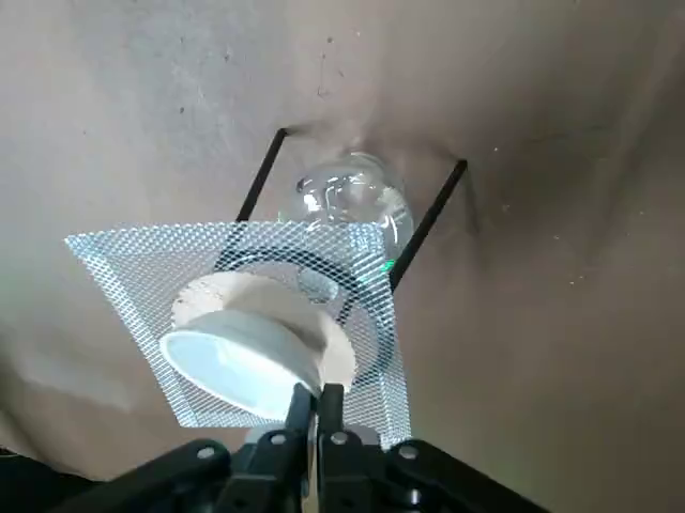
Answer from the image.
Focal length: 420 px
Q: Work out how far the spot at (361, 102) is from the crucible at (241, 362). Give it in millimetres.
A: Roughly 156 mm in a straight line.
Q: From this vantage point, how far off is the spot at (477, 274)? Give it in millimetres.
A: I'd estimate 278 mm.
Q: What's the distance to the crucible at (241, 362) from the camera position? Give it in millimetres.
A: It's about 157 mm away.
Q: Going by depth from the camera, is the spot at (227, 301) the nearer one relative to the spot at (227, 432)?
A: yes
